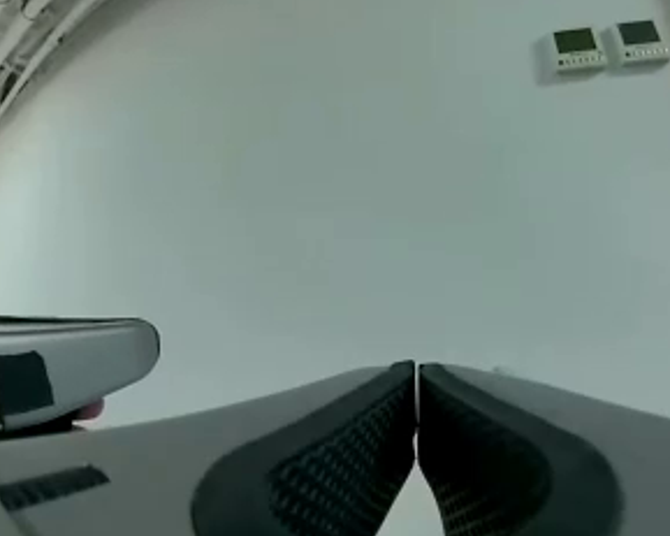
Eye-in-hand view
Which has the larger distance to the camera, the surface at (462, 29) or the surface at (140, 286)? The surface at (140, 286)
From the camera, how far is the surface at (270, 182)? 27.2 inches
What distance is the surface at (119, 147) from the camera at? 40.7 inches
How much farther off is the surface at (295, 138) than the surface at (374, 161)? 3.6 inches
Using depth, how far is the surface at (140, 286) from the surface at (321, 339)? 21.3 inches
